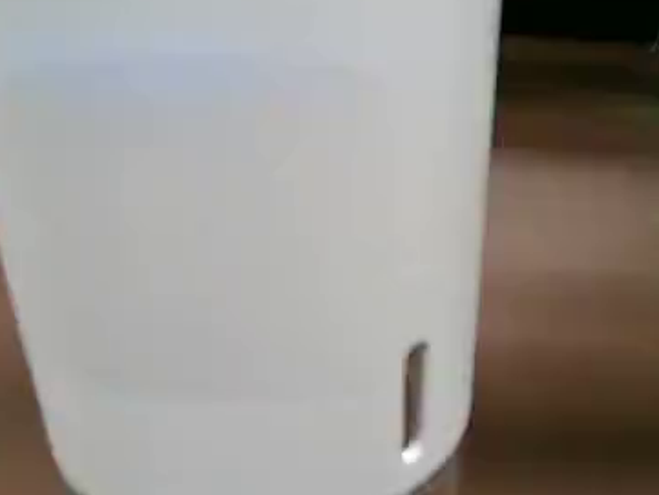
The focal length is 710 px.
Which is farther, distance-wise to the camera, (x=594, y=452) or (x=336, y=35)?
(x=594, y=452)

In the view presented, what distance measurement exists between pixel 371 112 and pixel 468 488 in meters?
0.408

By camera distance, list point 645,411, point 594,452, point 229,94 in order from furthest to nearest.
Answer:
point 645,411, point 594,452, point 229,94

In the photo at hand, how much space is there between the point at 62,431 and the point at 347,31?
0.060 meters

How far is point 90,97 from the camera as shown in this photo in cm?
6.5

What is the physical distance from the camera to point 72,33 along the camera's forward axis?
6.4 centimetres

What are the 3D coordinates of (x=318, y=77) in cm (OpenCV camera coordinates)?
(-0.1, -1.5, 6.6)

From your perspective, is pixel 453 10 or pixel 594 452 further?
pixel 594 452

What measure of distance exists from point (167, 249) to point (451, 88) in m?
0.033

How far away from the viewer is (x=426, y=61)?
0.070 meters

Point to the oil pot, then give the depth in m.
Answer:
(236, 165), 0.067 m

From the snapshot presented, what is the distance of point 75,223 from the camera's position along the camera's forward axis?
0.071 metres

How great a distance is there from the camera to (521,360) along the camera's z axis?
55.6cm

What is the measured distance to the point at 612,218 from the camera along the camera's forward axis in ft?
2.638

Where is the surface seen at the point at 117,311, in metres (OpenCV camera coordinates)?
(-0.022, 0.007, 0.074)

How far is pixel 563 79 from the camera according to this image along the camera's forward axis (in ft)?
4.432

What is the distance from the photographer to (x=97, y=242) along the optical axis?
0.234 ft

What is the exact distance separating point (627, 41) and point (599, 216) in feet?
3.589
